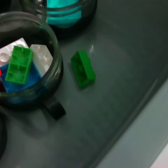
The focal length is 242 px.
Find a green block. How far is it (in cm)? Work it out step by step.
Pixel: (83, 68)
Edges: (77, 51), (88, 85)
Span in pixels = sqrt((88 - 77)**2 + (85 - 51)**2) = 36 px
Actual span ~ 3.3 cm
Depth = focal length * actual span / span in pixels = 242 * 3.3 / 36 = 22.2 cm
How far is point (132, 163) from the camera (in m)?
0.07
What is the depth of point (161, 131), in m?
0.07
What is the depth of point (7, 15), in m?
0.20
